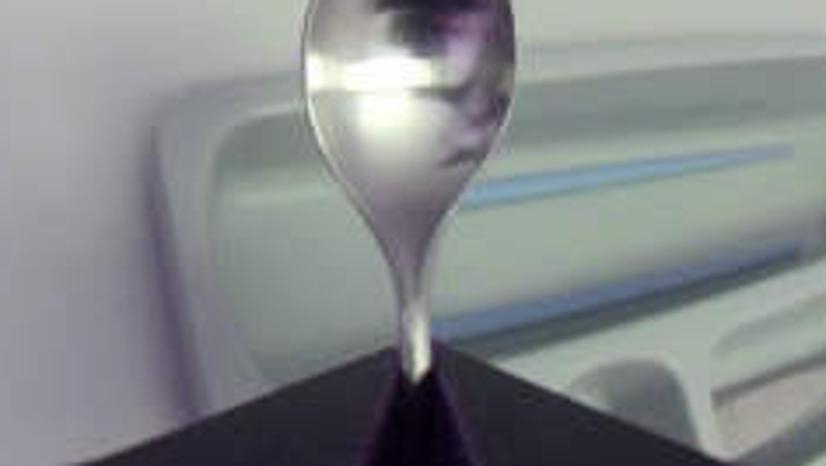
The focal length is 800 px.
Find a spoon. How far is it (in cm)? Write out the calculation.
Location: (407, 40)
Endpoints: (320, 143), (495, 143)
Span in the image = 495 - 320 = 175 px
Real span ≈ 2.5 cm
Depth = focal length · real span / span in the image = 800 · 2.5 / 175 = 11.4 cm
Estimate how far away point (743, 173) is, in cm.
31.3
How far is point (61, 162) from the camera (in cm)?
20.3
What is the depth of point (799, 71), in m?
0.287
